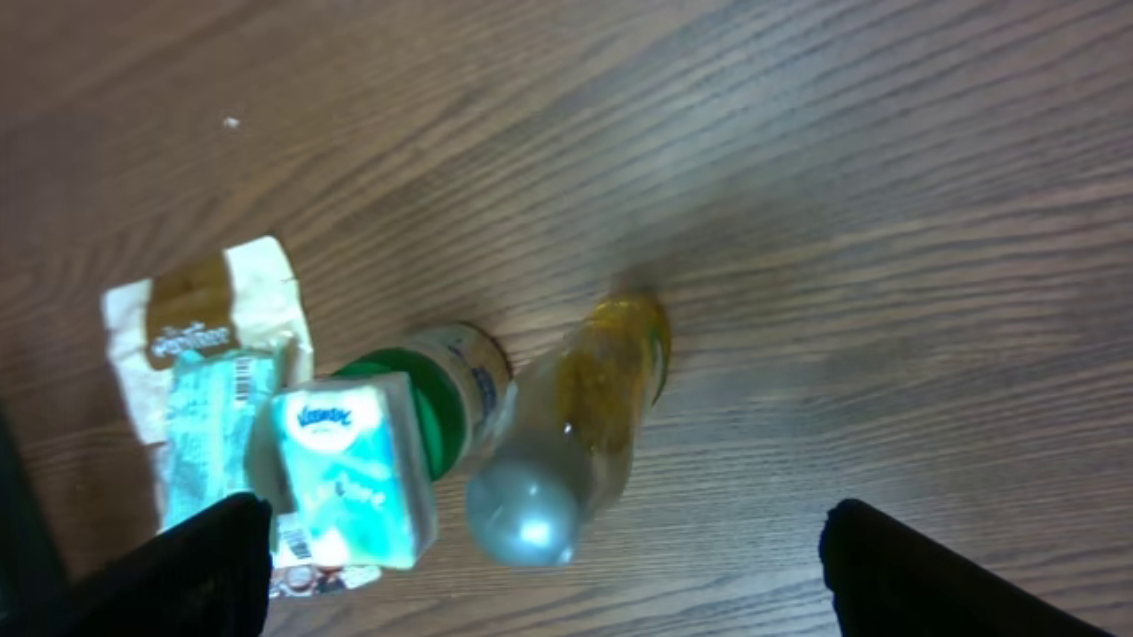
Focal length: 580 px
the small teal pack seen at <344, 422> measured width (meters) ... 0.06
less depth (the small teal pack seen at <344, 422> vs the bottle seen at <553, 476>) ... bottle
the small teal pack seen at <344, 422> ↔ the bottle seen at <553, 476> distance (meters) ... 0.11
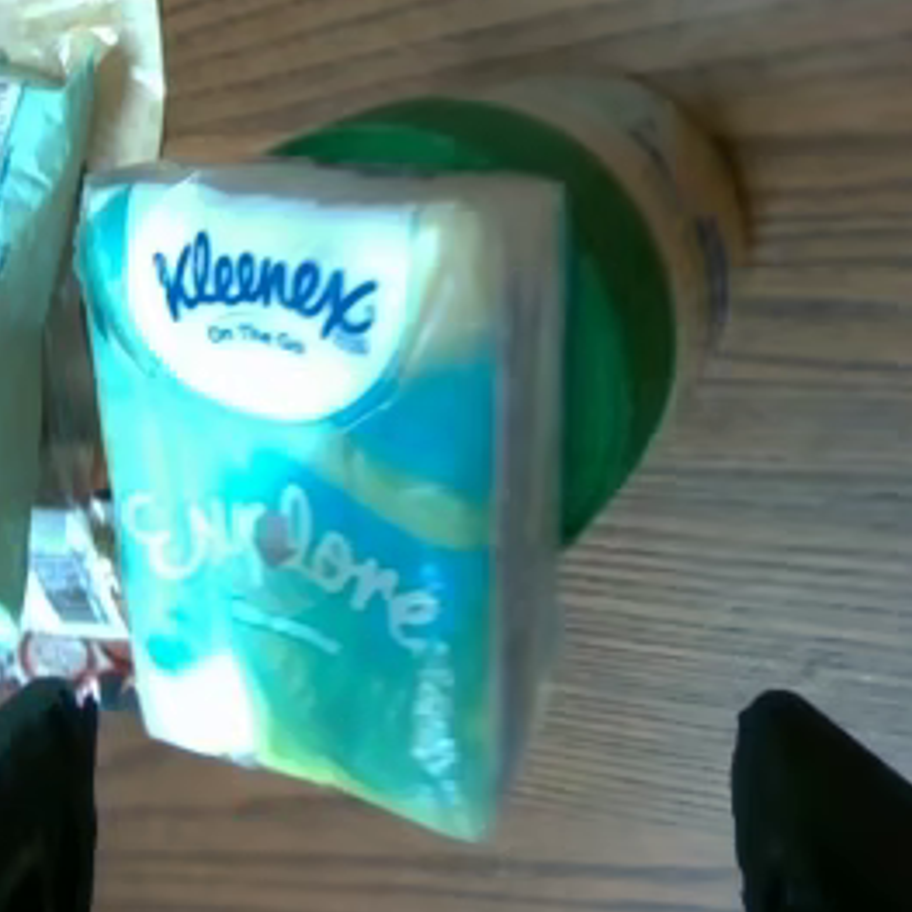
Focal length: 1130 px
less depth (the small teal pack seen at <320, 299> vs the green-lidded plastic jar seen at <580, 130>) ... small teal pack
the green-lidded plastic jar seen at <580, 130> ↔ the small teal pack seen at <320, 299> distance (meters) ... 0.06
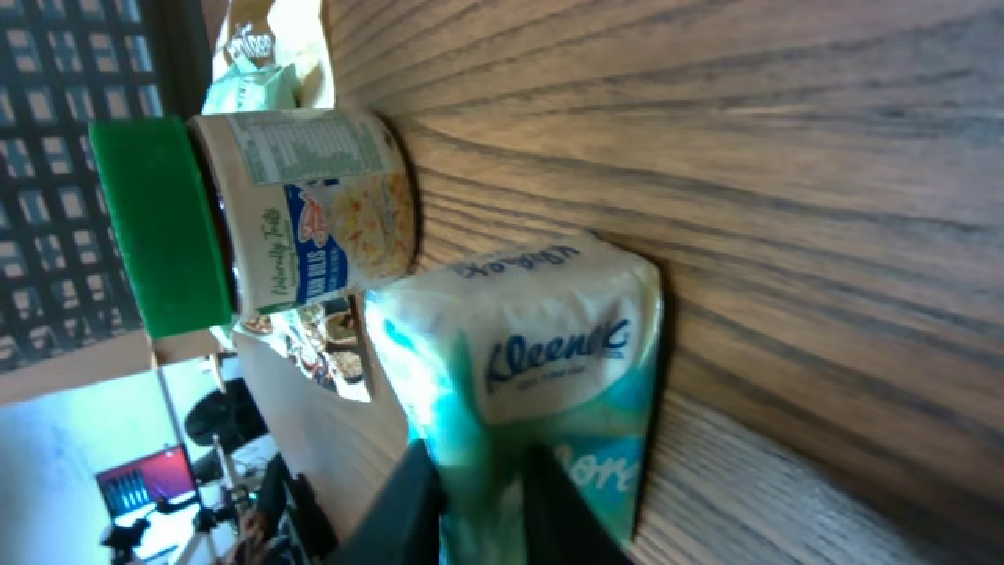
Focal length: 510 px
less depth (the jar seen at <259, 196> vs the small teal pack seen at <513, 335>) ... small teal pack
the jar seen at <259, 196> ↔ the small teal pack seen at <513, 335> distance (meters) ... 0.10
